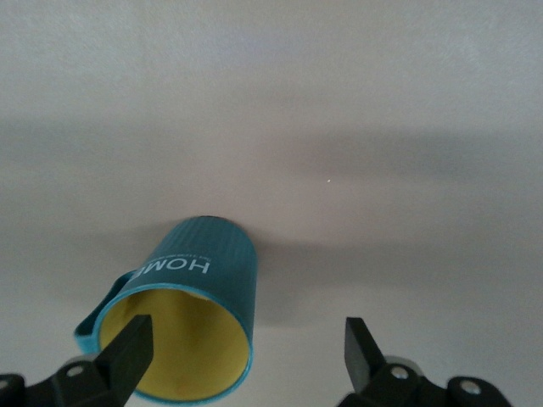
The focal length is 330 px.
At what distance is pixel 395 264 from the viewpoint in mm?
254

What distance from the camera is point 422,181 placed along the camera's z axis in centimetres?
23.1

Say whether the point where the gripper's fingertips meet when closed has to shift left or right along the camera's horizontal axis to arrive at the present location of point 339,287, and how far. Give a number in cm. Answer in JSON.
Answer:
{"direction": "right", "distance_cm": 6.4}

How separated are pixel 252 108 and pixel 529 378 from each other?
0.333 meters

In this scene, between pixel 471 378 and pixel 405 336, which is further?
pixel 405 336

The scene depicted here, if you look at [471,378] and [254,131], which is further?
[254,131]

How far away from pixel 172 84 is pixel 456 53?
0.181 metres

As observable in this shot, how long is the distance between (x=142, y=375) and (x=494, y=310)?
0.269 m

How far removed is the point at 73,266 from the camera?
0.856 feet

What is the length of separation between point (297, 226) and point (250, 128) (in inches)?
3.12

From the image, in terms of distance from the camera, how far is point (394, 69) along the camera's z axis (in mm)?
207

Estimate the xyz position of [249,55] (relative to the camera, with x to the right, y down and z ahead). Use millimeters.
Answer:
(-16, -94, 207)

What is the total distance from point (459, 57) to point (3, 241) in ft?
1.159

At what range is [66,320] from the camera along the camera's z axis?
10.97 inches

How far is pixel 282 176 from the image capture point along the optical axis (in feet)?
0.764

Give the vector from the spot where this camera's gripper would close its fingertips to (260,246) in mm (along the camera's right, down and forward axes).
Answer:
(0, -28, 88)

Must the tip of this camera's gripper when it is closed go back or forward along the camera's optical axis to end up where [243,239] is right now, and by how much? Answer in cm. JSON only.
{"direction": "forward", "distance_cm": 7.4}

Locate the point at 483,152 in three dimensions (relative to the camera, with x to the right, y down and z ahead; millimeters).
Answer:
(144, -36, 224)

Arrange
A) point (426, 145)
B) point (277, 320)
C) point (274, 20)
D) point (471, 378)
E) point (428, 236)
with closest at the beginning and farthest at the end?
point (471, 378)
point (274, 20)
point (426, 145)
point (428, 236)
point (277, 320)

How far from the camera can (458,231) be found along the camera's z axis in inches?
9.60

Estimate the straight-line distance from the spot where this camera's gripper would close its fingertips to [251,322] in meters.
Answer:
0.019

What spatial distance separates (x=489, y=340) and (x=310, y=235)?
0.184m

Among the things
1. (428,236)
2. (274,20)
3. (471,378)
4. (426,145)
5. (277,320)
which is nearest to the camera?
(471,378)

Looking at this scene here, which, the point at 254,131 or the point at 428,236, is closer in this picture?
the point at 254,131

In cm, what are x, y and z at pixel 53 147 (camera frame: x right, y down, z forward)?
(-15.5, -4.0, 22.9)

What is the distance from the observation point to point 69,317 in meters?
0.278

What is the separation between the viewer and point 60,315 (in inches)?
10.91
